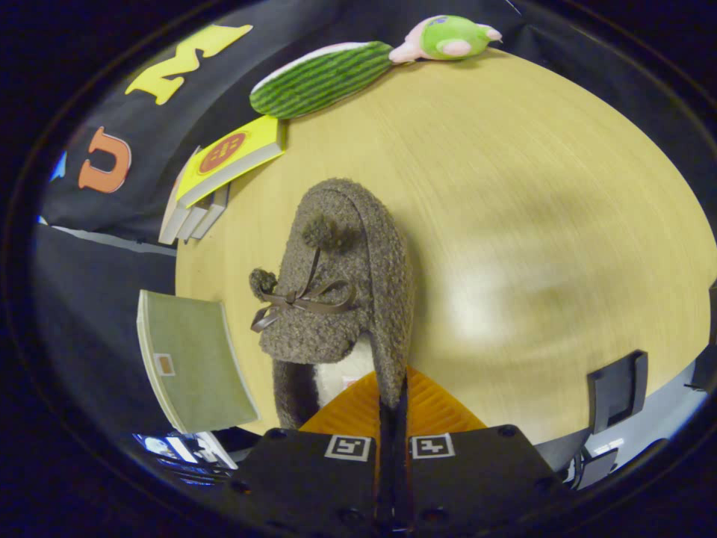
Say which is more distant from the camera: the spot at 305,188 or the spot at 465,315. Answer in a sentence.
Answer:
As for the spot at 305,188 and the spot at 465,315, the farther away is the spot at 305,188.
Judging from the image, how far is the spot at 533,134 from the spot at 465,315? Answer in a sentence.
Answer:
The Euclidean distance from the spot at 533,134 to the spot at 465,315 measures 24.8 cm.
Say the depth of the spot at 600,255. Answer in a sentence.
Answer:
Looking through the camera, the spot at 600,255 is about 13.3 cm away.
